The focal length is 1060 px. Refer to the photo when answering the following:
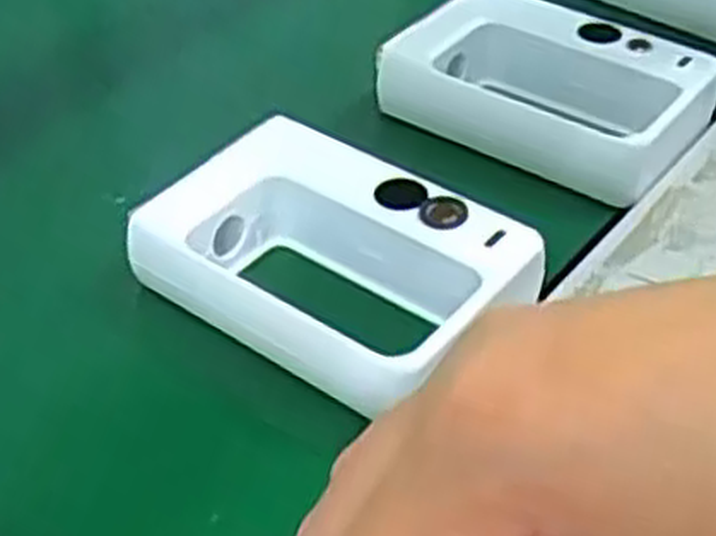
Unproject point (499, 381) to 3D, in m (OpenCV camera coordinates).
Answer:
(0.019, 0.015, 0.144)

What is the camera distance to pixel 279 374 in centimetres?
27.2

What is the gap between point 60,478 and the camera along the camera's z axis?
0.254 metres

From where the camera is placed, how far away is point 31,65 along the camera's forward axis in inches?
24.25

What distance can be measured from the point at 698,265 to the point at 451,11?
0.415 feet

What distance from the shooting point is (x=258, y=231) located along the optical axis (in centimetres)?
30.3

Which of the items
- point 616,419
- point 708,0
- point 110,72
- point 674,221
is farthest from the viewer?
point 110,72

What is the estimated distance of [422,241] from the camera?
0.277 meters

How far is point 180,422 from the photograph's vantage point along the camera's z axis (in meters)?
0.263

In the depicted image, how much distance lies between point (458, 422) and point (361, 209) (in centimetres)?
14.9

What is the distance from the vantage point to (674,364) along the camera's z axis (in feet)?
0.457

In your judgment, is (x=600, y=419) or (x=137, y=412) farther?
(x=137, y=412)

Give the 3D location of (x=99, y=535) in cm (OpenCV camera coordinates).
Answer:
(-5.9, 6.1, 24.2)

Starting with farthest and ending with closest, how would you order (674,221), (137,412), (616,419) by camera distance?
(674,221) > (137,412) > (616,419)

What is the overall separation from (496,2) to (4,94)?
356 mm

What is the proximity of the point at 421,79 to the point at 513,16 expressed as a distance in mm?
45

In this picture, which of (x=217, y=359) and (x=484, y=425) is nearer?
(x=484, y=425)

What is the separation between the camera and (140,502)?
0.816ft

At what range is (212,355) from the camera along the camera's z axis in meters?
0.278

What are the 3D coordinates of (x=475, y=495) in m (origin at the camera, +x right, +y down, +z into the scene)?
(0.016, 0.030, 0.140)

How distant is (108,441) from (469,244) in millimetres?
103

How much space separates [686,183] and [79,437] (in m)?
0.195

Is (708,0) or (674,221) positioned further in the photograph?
(708,0)
